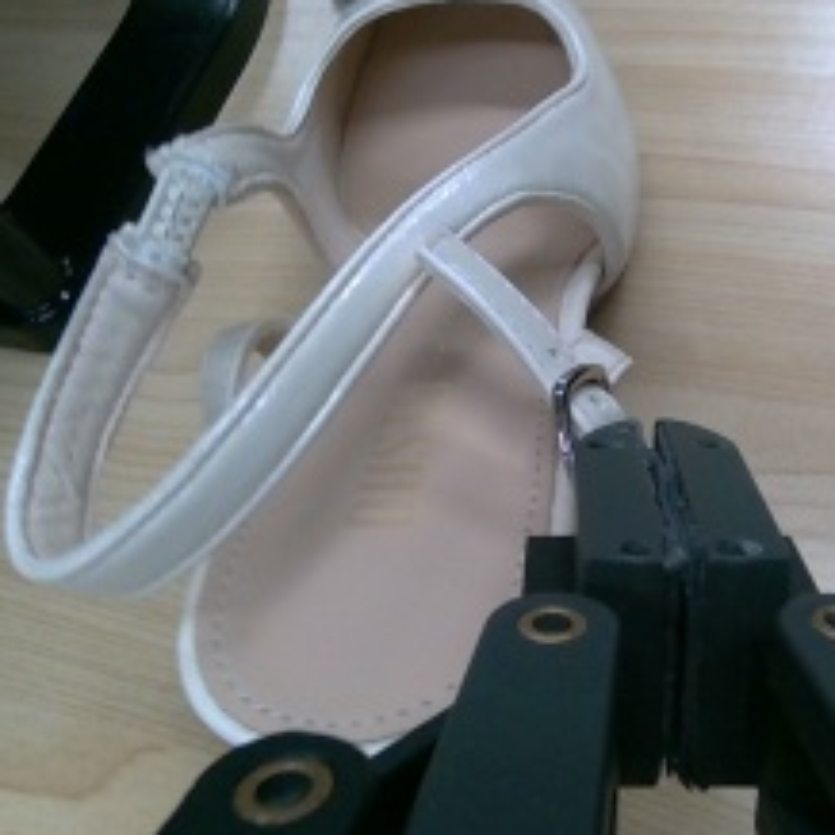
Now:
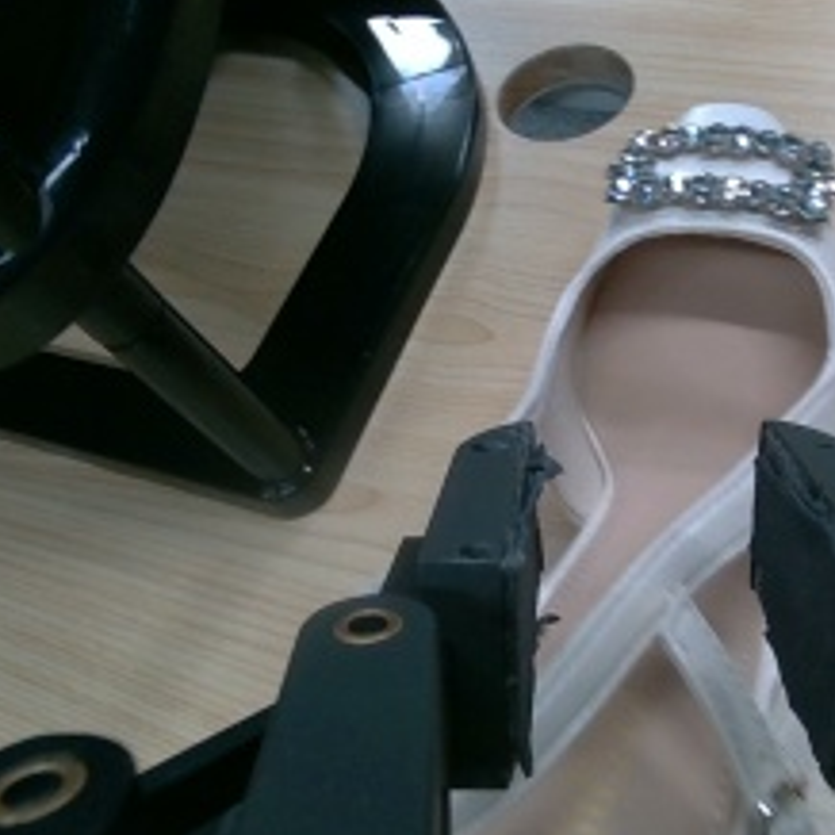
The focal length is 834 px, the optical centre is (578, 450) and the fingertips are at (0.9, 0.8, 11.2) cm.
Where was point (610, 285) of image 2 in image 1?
[366, 74]
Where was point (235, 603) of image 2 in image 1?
out of view
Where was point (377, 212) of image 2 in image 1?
[141, 44]
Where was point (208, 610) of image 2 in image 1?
out of view
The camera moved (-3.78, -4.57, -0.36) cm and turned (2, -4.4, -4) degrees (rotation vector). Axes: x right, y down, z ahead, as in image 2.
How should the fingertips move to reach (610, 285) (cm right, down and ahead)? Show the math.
In image 1: (366, 74)
Lens distortion: small
Corrected for the turn = (366, 74) rotated by (-2, 4.4, 4) degrees = (460, 103)
Shift in y = 103 - 285 = -182 px
Pixels from centre = 103 - 450 = -347 px
Depth = (focal length * move down - pixels from centre * move ahead) / shift = (834 * (-4.57) - (-347) * (-0.36)) / (-182) = (-3811.38 - 124.92) / (-182) = -3936.3 / (-182) = 21.6 cm
Right of the camera = (x - centre x) * depth / focal length = (610 - 578) * 21.6 / 834 = 0.8 cm
Down from the camera = (y - centre y) * depth / focal length = (285 - 450) * 21.6 / 834 = -4.3 cm
Offset = (right, down, depth) - fingertips = (0.8, -4.3, 21.6) - (0.9, 0.8, 11.2) = (-0.1, -5.1, 10.4) cm
Between the fingers? no
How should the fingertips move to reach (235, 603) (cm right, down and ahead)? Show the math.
In image 1: out of view, so can't triangulate
Estimated depth ≈ 22.2 cm
Right of the camera = (x - centre x) * depth / focal length = (235 - 578) * 22.2 / 834 = -9.1 cm
Down from the camera = (y - centre y) * depth / focal length = (603 - 450) * 22.2 / 834 = 4.1 cm
Offset = (right, down, depth) - fingertips = (-9.1, 4.1, 22.2) - (0.9, 0.8, 11.2) = (-10.0, 3.3, 11.0) cm
Between the fingers? no
